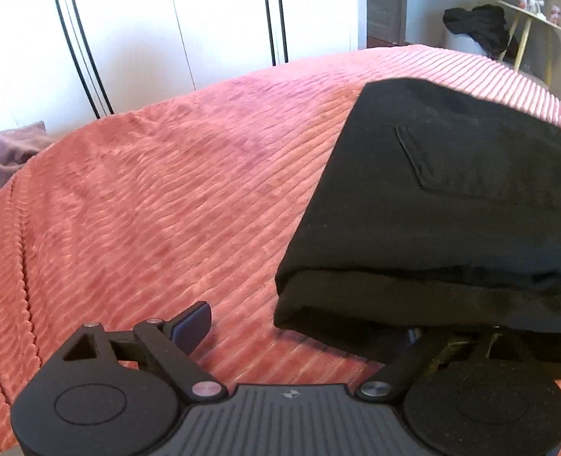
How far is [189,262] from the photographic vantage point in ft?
0.654

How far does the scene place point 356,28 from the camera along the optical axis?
1.103m

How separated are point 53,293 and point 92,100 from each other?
1.055m

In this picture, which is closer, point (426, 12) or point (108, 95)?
point (108, 95)

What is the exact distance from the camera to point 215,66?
1.027 metres

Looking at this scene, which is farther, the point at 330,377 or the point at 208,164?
the point at 208,164

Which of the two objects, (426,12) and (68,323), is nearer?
(68,323)

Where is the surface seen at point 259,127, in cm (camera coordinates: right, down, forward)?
(-2.3, -10.6, 29.2)

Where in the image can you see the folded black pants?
(461, 216)

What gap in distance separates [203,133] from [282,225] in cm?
16.4

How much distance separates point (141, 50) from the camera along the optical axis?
85.0 cm

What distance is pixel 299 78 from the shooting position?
373 mm

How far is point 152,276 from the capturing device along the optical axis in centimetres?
19.4

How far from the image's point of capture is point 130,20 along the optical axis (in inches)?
29.23

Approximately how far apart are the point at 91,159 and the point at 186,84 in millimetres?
875

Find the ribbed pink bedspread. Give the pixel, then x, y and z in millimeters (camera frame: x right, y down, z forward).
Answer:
[165, 193], at (-104, -32, 247)

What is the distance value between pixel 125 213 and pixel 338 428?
25.4 cm

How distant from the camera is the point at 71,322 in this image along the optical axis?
0.173 metres

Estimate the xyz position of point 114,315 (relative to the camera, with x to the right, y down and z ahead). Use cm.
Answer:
(-12.1, 6.2, 17.5)
